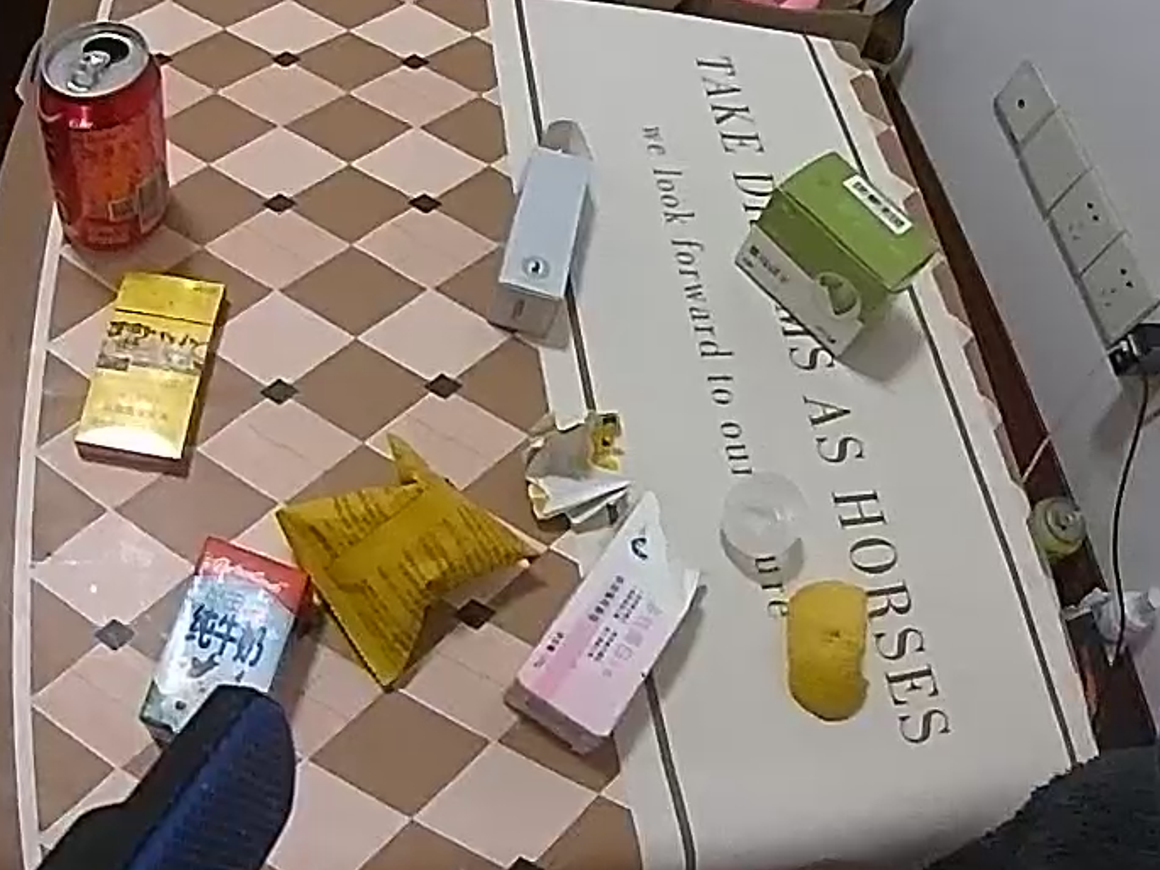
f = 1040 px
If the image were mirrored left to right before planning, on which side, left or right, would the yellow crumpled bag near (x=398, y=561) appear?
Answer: Right
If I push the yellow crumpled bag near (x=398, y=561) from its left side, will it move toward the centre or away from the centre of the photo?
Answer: Toward the centre
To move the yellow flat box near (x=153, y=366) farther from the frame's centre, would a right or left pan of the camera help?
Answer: Right
